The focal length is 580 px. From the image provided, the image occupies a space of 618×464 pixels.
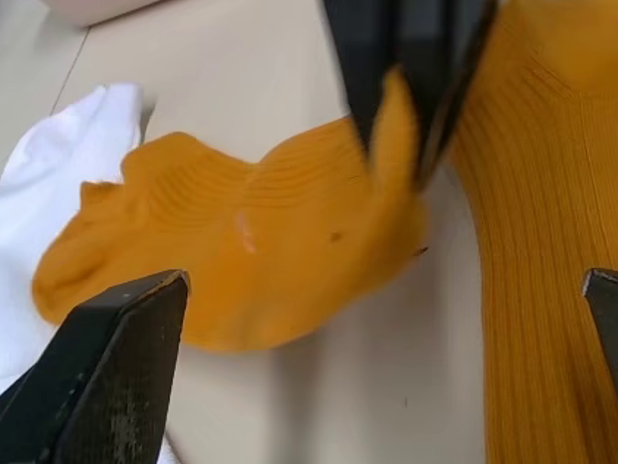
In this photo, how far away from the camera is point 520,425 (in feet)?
0.420

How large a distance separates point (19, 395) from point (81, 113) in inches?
10.65

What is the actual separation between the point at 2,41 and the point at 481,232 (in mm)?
436

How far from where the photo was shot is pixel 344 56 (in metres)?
0.111

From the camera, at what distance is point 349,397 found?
0.163m

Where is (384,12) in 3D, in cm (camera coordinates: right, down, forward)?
(1.4, -4.1, 10.7)

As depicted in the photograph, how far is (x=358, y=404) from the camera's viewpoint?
0.526 ft

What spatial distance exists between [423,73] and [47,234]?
0.705ft

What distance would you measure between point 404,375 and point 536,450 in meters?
0.042

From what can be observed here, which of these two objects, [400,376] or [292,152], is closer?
[400,376]

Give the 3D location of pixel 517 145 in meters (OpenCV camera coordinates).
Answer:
(0.062, -0.026, 0.168)

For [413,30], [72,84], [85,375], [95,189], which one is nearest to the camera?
[85,375]

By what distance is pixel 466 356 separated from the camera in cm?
15.1

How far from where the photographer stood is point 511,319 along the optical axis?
0.143m

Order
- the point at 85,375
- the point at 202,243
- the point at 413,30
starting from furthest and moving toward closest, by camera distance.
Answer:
the point at 202,243, the point at 413,30, the point at 85,375

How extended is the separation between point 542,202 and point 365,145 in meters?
0.067

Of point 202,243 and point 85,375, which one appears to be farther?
point 202,243

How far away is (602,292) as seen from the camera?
93 mm

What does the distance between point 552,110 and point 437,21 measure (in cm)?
8.4

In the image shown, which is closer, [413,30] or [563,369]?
[413,30]

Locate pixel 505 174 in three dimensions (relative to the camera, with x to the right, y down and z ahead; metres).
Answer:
(0.057, -0.017, 0.165)

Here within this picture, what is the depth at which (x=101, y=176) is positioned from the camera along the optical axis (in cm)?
27.1

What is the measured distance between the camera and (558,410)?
0.407 ft
